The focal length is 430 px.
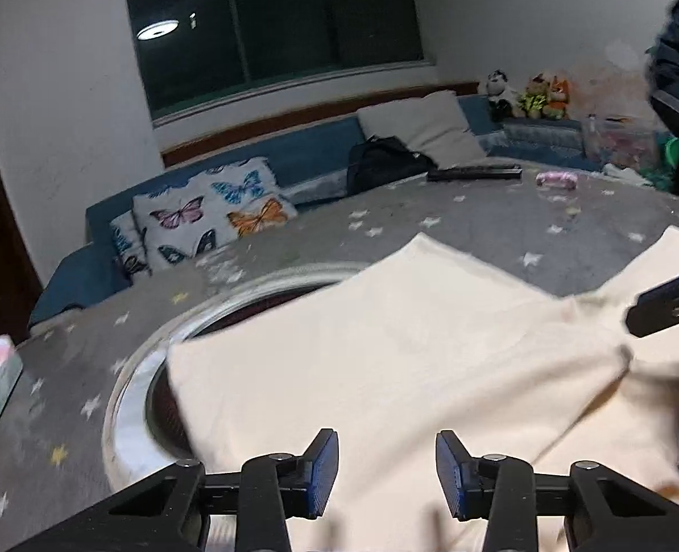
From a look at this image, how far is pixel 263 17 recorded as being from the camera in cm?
242.4

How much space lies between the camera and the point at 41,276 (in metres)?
1.690

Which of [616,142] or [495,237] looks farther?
[616,142]

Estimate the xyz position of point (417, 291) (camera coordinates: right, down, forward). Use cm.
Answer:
(6.7, 1.3, 36.5)

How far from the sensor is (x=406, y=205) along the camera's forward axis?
2.018ft

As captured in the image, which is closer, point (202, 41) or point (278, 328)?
point (278, 328)

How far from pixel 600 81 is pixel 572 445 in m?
2.319

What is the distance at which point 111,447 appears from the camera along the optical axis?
0.273 meters

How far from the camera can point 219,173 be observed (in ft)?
5.480

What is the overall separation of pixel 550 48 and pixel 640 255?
2.259m

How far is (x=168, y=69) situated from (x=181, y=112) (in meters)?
0.365

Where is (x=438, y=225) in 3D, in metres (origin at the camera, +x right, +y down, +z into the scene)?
(0.120, -0.064, 0.514)

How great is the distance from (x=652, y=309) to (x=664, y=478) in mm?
87

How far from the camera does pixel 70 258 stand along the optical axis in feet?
4.904

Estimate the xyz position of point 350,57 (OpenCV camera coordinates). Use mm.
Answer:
(39, -1579, 2771)

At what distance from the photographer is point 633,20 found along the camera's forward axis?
4.623ft

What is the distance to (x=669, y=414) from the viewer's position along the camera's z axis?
0.170 metres

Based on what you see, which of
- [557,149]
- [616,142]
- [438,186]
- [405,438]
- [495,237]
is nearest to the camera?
[405,438]

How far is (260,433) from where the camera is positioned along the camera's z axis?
0.253 metres

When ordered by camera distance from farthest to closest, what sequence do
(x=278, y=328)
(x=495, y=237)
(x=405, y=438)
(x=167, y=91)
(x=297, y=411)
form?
(x=167, y=91) → (x=495, y=237) → (x=278, y=328) → (x=297, y=411) → (x=405, y=438)

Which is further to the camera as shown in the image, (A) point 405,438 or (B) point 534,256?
(B) point 534,256

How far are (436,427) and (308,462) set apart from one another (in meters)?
0.120

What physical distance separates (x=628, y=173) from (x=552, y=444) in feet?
5.678
